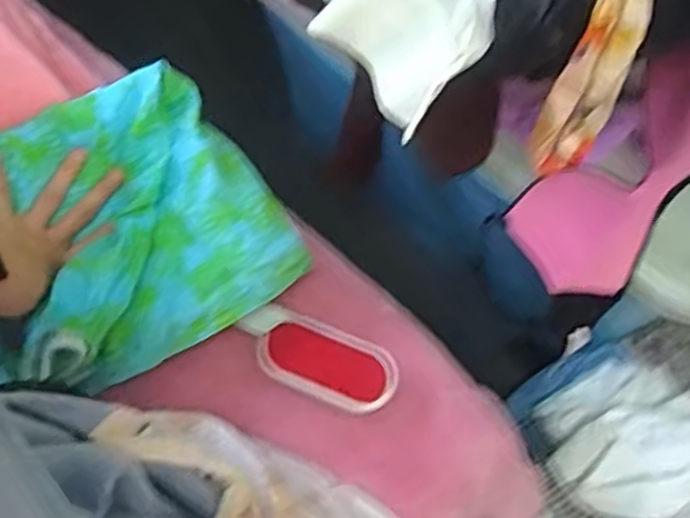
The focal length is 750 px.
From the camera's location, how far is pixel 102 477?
395mm

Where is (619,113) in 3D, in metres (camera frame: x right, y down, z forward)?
(0.266, -0.141, 0.703)

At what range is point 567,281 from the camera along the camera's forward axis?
2.337 ft

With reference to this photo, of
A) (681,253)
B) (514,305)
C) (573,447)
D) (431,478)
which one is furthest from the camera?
(573,447)

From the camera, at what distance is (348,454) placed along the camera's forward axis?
62.0 cm

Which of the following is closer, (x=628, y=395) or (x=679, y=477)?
(x=679, y=477)

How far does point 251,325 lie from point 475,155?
0.280 meters

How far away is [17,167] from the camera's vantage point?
0.626 metres

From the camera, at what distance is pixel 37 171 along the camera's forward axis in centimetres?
63.3

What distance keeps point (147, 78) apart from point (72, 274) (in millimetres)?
173

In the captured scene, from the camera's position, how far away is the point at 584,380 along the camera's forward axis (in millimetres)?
976

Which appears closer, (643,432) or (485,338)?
(643,432)

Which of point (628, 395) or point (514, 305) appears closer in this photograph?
point (514, 305)

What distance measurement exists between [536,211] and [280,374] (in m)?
0.280

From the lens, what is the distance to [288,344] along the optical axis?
24.94 inches

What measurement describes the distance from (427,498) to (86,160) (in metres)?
0.400

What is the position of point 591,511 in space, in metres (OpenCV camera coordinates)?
(0.283, 0.288, 0.865)

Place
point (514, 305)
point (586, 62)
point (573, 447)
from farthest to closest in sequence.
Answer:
point (573, 447)
point (514, 305)
point (586, 62)

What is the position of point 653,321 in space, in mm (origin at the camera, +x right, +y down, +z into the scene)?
(375, 76, 897)

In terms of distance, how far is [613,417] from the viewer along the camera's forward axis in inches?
35.18

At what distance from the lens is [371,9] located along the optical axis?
1.577 ft

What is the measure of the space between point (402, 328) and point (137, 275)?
231 mm

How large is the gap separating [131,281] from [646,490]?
0.602 m
